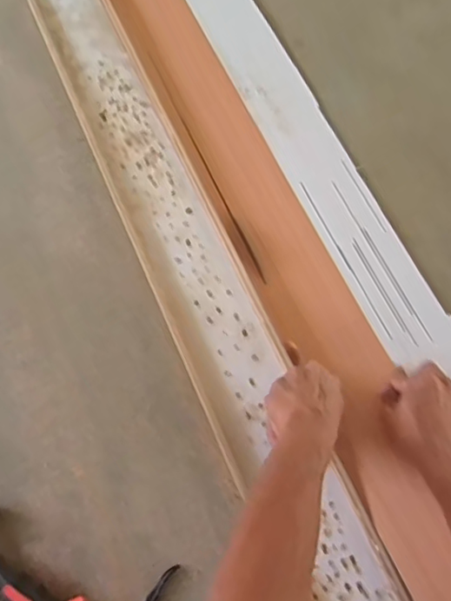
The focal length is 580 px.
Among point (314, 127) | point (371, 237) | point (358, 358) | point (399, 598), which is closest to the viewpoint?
point (399, 598)

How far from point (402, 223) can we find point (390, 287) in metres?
0.10

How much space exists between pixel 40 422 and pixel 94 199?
30.3 centimetres

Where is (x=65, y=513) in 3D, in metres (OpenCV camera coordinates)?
(-0.175, 0.233, 0.616)

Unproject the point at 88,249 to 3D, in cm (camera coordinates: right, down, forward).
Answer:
(-17.7, -6.4, 74.8)

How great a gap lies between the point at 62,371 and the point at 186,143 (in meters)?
0.35

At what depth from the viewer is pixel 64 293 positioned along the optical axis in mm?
724

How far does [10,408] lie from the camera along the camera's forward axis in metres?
0.66

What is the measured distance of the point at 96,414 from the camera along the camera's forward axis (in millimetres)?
659

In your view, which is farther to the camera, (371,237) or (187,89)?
(187,89)

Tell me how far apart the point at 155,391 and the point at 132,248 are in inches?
7.44

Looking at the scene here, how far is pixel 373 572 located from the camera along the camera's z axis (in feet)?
1.89

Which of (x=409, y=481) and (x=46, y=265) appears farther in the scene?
(x=46, y=265)

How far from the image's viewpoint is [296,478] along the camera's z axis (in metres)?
0.45

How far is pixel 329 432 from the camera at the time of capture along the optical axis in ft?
1.73

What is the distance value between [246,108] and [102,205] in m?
0.26

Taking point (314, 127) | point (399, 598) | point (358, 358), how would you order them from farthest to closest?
point (314, 127)
point (358, 358)
point (399, 598)

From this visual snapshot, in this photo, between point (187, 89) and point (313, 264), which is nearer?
point (313, 264)

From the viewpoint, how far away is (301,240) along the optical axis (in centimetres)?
75.8

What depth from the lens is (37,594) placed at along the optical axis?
0.57m

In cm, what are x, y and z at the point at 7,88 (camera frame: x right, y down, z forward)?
(-31.3, -30.2, 84.5)

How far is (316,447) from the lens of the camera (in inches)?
19.69

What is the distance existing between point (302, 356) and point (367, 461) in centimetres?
13.8
